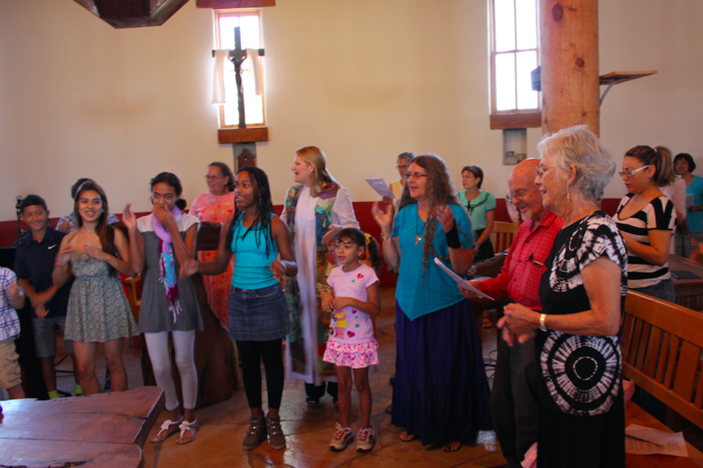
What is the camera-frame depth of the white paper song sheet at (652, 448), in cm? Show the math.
Edge pixels: (625, 444), (685, 444)
Real size across the view ≈ 22.4 cm
Size in the image = 685 - 625 = 60 px
Focal length ≈ 520 px
Depth = focal length · real size / size in the image = 520 · 22.4 / 60 = 194.1 cm
